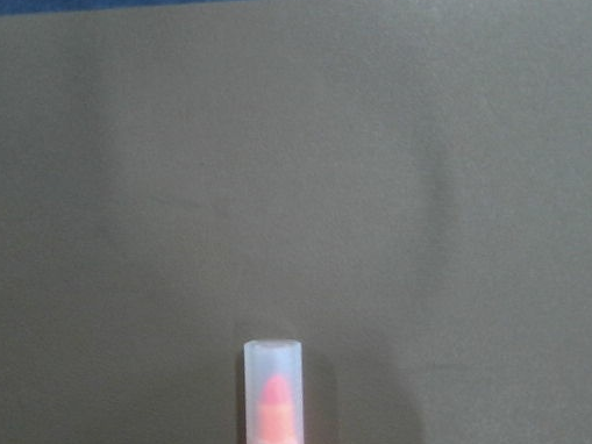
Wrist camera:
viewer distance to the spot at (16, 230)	15.3 centimetres.
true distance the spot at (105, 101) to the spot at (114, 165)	1.9 centimetres.
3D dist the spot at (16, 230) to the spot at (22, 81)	4.4 centimetres.
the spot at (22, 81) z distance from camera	15.5 centimetres.
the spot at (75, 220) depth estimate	15.3 centimetres.
